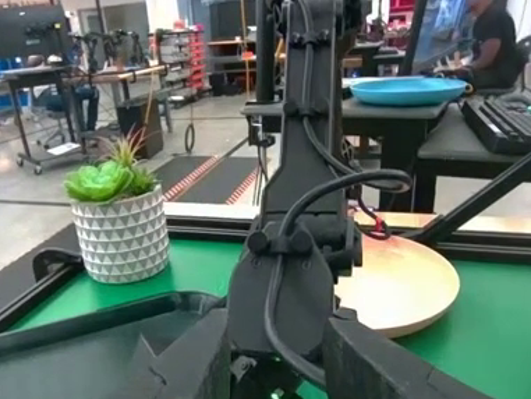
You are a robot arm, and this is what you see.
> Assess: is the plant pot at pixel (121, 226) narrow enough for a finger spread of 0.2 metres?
yes
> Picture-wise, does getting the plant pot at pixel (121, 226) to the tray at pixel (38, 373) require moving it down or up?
down
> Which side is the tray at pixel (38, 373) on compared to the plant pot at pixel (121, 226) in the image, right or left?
left
